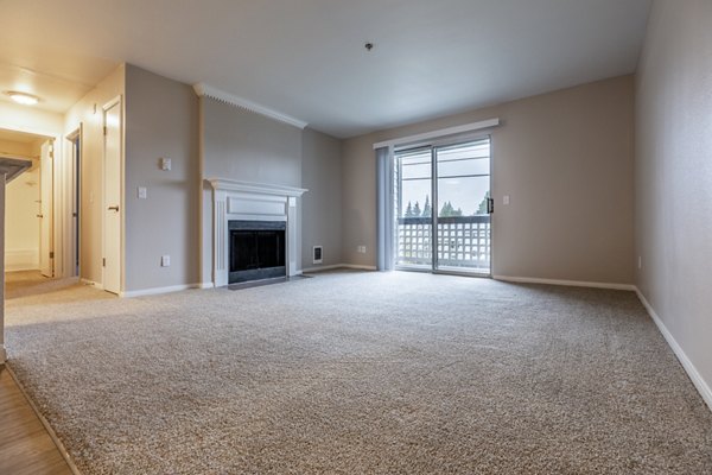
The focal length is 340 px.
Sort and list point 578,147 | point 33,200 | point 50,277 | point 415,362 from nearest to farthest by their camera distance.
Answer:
point 415,362 < point 578,147 < point 50,277 < point 33,200

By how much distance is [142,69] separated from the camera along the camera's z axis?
370 centimetres

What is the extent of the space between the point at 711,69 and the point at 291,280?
4.22m

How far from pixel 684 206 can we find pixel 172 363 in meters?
2.75

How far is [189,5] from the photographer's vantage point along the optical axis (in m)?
2.65

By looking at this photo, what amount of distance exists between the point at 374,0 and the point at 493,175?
294cm

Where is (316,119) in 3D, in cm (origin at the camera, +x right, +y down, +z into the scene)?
(-63, -186, 540)

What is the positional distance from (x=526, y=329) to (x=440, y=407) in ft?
4.38

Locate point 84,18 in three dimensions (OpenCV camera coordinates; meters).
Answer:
(-2.20, -1.77, 2.79)

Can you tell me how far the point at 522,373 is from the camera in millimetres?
1581

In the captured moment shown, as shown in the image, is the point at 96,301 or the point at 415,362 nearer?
the point at 415,362

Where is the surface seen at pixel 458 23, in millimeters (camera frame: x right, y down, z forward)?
(866, -1808, 2900)

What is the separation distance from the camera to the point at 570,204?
4184 mm

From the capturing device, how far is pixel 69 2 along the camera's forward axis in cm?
259

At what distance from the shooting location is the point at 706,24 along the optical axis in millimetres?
1438

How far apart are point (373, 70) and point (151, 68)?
2381mm

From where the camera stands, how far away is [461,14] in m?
2.79

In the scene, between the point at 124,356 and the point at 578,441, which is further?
the point at 124,356

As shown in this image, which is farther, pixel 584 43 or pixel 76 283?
pixel 76 283

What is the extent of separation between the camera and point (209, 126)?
4227 millimetres

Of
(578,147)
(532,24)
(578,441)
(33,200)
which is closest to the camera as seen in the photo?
(578,441)

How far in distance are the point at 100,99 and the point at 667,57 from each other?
5.34 m

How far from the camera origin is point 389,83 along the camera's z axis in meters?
4.08
